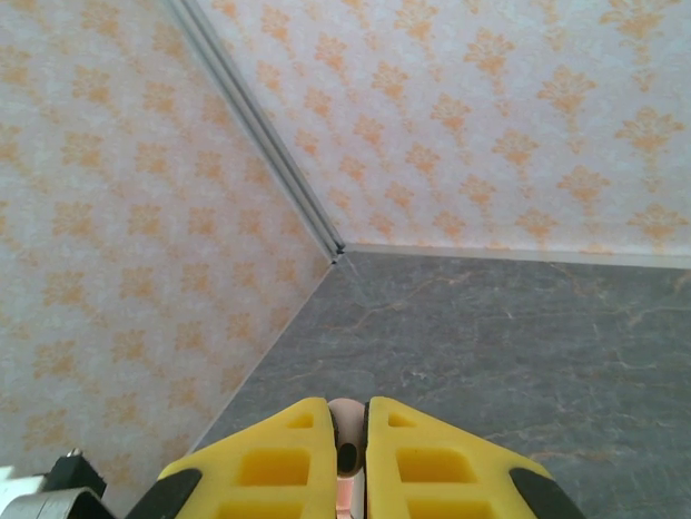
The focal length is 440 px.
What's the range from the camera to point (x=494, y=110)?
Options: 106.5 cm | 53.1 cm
53.1 cm
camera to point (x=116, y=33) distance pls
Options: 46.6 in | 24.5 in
24.5 in
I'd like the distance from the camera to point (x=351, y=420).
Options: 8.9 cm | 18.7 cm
8.9 cm
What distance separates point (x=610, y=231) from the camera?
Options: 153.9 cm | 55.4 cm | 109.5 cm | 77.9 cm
55.4 cm
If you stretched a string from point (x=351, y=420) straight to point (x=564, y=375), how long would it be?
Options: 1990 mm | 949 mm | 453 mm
453 mm
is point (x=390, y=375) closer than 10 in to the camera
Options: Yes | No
No
